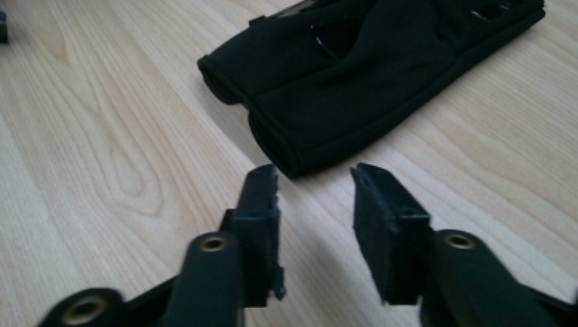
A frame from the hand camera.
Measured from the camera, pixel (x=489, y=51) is 7 in away.
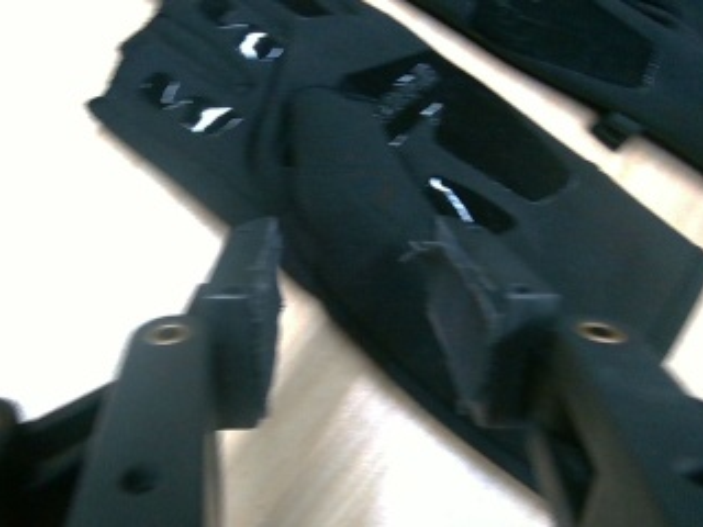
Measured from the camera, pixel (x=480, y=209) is 6 in away.
